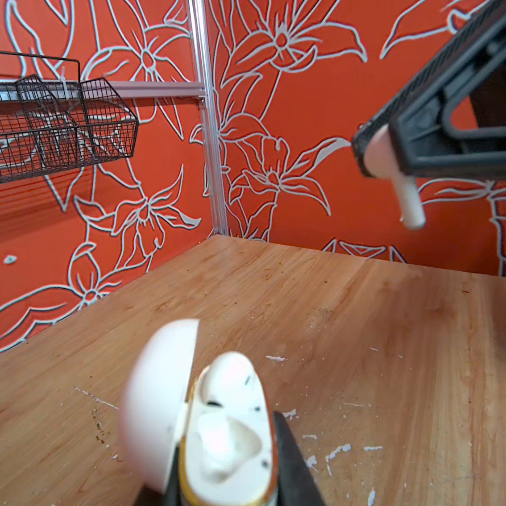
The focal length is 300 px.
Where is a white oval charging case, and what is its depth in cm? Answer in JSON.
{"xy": [220, 426], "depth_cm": 7.5}
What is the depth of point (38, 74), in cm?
52.6
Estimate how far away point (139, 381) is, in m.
0.074
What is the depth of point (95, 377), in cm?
44.5
